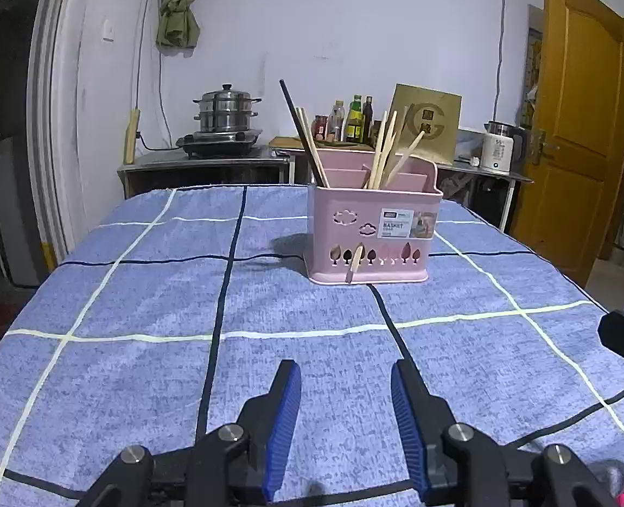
Taking depth into account, the surface at (409, 1) and the surface at (458, 86) are 0.56 m apart.
The z-distance from the camera to the surface at (425, 280) is 0.39 m.
The surface at (532, 329) lies at roughly 0.30 m from the camera.
In camera coordinates, the surface at (458, 86) has a depth of 1.56 m.
The photo places the surface at (511, 309) at a depth of 0.33 m.
Measured from the camera, the farther of the surface at (178, 241) and the surface at (409, 1) is the surface at (409, 1).
From where the picture was taken, the surface at (362, 50) is about 1.50 m away.
A string stretched from the surface at (178, 241) to the surface at (362, 50) would measure 1.54 m.
